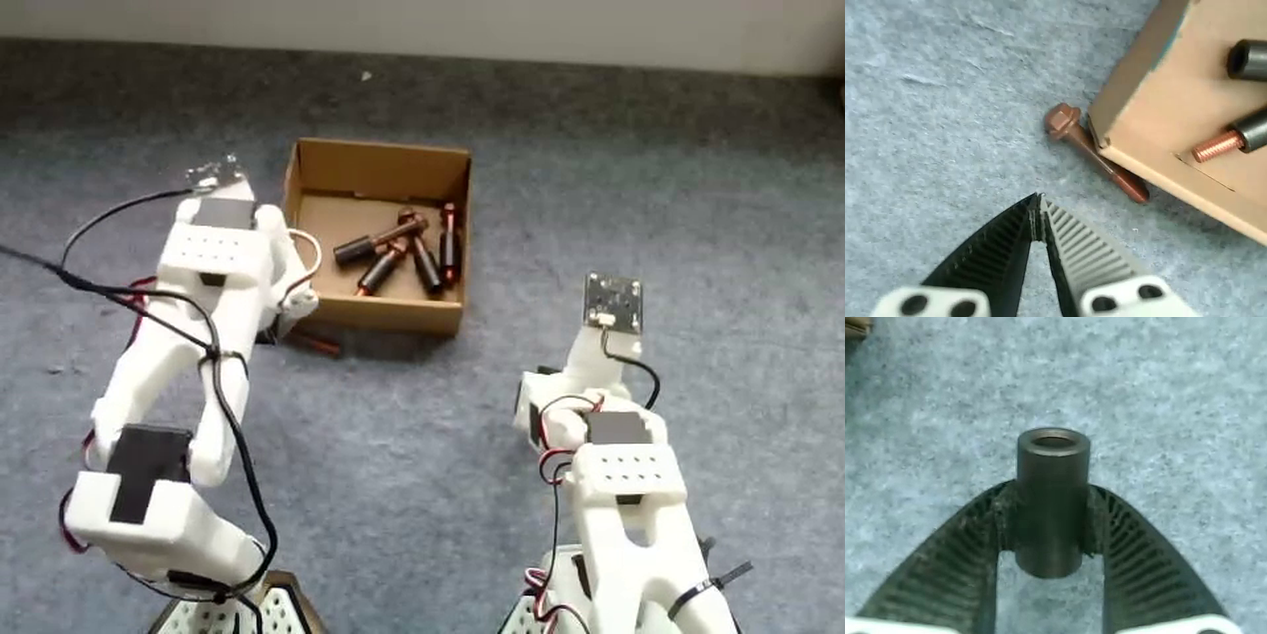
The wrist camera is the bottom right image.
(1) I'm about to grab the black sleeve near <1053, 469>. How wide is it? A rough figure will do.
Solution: A grasp on the black sleeve near <1053, 469> requires a jaw opening of about 17 millimeters.
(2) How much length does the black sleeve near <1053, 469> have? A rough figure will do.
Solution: The maximum extent of the black sleeve near <1053, 469> is roughly 39 millimeters.
